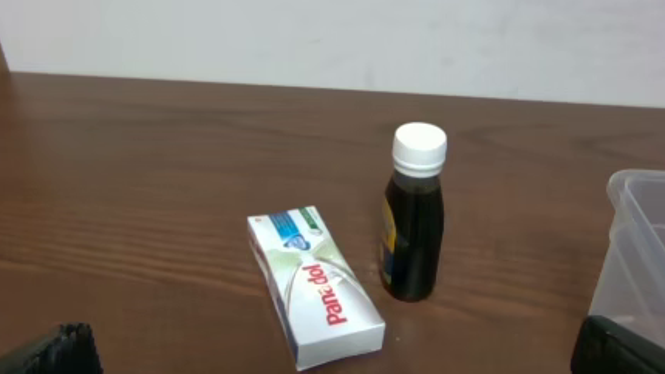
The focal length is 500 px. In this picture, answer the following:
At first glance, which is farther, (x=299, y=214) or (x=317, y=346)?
(x=299, y=214)

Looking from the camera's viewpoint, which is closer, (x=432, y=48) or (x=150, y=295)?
(x=150, y=295)

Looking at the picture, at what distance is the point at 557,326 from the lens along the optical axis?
12.28 inches

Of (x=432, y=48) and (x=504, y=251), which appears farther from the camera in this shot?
(x=432, y=48)

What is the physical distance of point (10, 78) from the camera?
0.638 meters

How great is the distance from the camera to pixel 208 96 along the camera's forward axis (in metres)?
0.595

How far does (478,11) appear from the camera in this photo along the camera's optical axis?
20.70 inches

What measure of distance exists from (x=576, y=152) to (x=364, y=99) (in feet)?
0.764

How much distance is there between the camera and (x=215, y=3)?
0.555m

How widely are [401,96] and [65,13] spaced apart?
0.413 metres

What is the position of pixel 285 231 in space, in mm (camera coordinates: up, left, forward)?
(-29, 32, 339)

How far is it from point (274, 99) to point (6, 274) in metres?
0.333

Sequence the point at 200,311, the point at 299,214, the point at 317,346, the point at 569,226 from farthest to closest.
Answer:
the point at 569,226 > the point at 299,214 > the point at 200,311 > the point at 317,346

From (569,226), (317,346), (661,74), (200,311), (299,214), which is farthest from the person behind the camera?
(661,74)

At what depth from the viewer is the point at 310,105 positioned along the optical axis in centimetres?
57.1

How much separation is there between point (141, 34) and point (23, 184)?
0.242m

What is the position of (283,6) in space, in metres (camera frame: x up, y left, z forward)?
(0.199, 0.054, 0.546)

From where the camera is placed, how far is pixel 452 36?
0.545 meters

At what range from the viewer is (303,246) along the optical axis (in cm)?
32.5

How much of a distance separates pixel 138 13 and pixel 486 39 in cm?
39.6

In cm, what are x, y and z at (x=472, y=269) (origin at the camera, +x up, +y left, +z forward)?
(-5.7, -9.7, 35.3)

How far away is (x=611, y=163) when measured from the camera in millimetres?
475

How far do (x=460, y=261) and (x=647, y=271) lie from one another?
15.0cm
